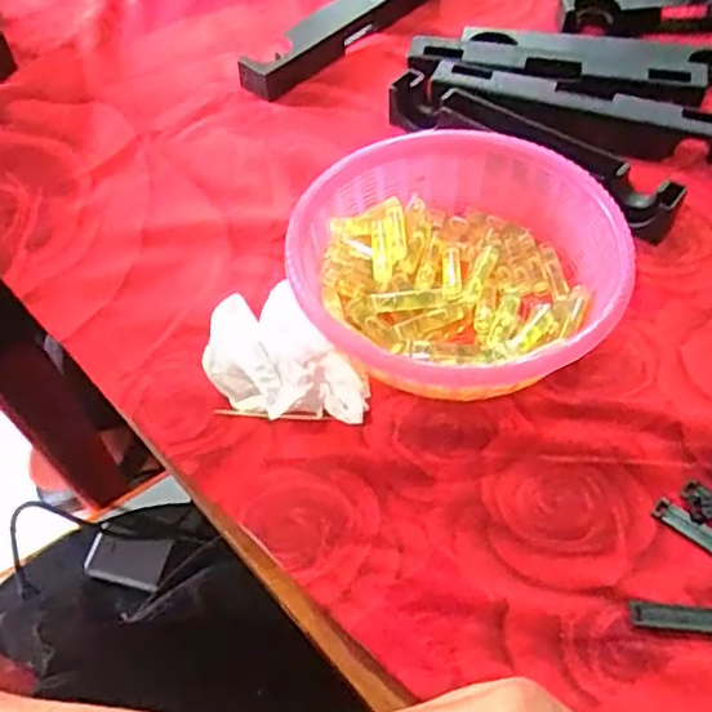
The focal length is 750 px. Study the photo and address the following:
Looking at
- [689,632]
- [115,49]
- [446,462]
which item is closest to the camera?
[689,632]

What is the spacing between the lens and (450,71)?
0.498 meters

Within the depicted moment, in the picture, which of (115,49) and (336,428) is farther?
(115,49)

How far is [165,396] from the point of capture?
379 millimetres

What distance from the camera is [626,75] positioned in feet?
1.602

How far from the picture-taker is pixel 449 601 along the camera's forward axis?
0.316 metres

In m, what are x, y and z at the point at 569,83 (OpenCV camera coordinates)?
(0.139, -0.177, 0.486)

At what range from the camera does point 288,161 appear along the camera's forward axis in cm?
49.0

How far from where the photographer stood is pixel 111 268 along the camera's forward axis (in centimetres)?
43.5

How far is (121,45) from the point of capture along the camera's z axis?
566mm

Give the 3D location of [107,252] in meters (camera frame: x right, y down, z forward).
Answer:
(-0.147, -0.061, 0.442)

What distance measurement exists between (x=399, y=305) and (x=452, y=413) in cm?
6.4

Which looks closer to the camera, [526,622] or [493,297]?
[526,622]

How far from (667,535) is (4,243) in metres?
0.397

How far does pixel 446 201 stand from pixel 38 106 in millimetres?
297

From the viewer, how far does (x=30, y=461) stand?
805 millimetres

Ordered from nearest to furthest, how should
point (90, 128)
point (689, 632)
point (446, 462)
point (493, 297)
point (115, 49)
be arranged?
point (689, 632) < point (446, 462) < point (493, 297) < point (90, 128) < point (115, 49)

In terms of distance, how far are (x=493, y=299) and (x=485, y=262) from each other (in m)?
0.030

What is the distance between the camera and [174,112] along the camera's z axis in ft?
1.712

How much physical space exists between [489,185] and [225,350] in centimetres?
19.4

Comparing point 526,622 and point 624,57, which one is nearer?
point 526,622

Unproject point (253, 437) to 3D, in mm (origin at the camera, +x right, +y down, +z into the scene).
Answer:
(-50, 40, 363)

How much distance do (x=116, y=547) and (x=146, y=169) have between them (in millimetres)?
360
